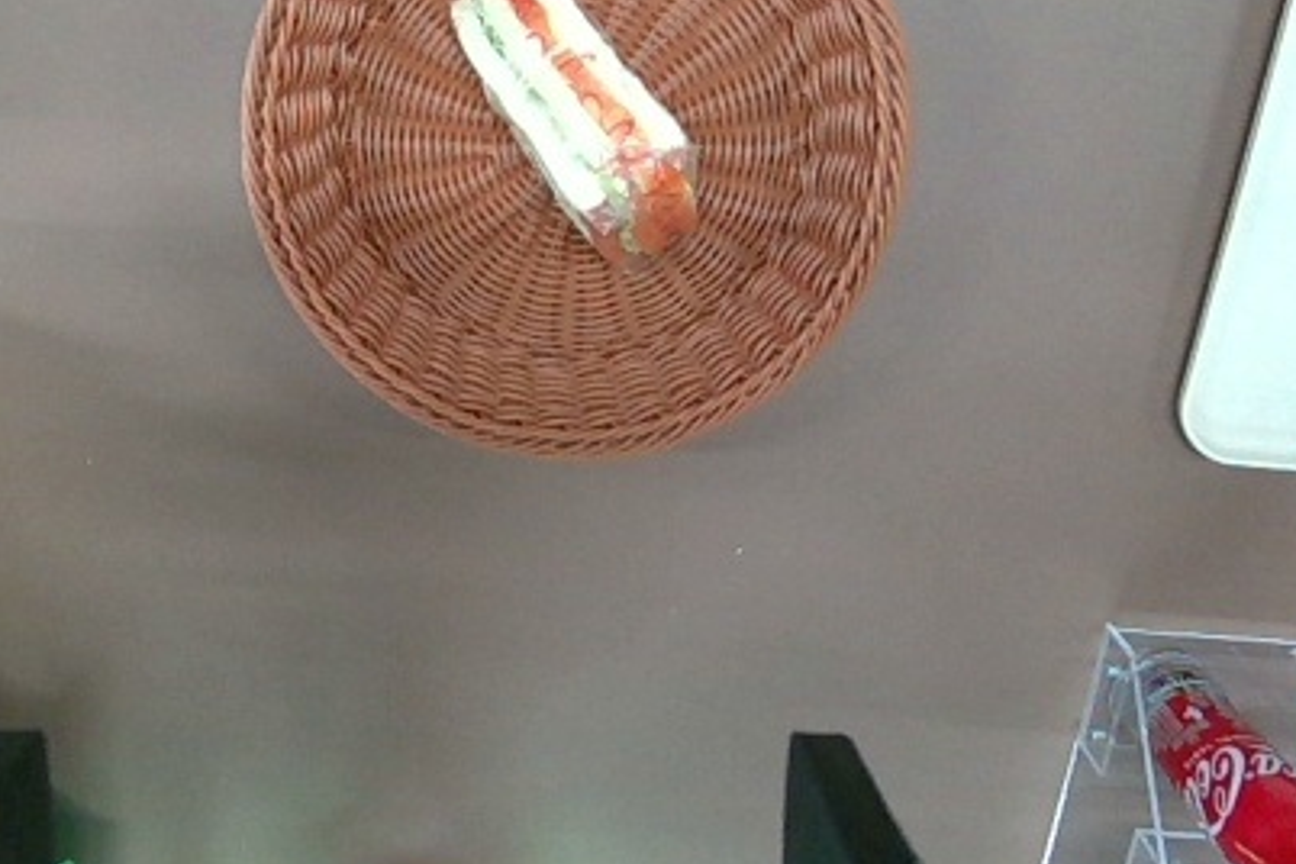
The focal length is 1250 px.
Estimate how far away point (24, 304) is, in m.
0.641
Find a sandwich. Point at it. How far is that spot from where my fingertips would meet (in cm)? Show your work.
Where the fingertips would meet: pixel (428, 753), depth ≈ 16.3 cm
Sandwich: pixel (578, 104), depth ≈ 49.4 cm
Ahead = object depth - fingertip depth = 49.4 - 16.3 = 33.1 cm
Right of the fingertips ≈ 3.5 cm
Down from the fingertips ≈ -15.0 cm
Straight-line distance = sqrt(ahead^2 + right^2 + down^2) = sqrt(33.1^2 + 3.5^2 + (-15.0)^2) = 36.5 cm
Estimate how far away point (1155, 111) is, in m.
0.588
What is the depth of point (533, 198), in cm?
59.6
